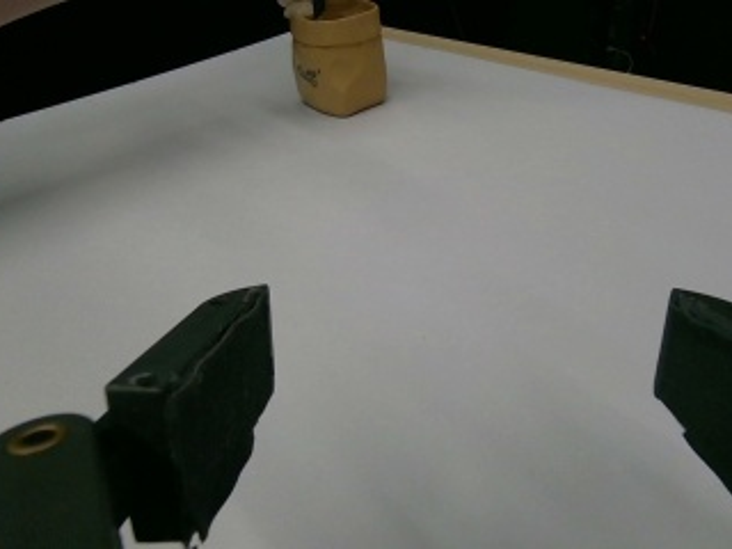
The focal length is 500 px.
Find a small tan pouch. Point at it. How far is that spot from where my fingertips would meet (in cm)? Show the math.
Where the fingertips would meet: at (454, 303), depth ≈ 11.2 cm
Small tan pouch: at (337, 40), depth ≈ 38.3 cm
Forward = object depth − fingertip depth = 38.3 − 11.2 = 27.1 cm
Right of the fingertips ≈ -6.9 cm
Down from the fingertips ≈ -18.7 cm
Distance = √(forward² + right² + down²) = √(27.1² + (-6.9)² + (-18.7)²) = 33.6 cm
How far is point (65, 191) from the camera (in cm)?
36.9
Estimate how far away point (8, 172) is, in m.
0.400
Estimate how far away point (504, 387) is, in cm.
20.2
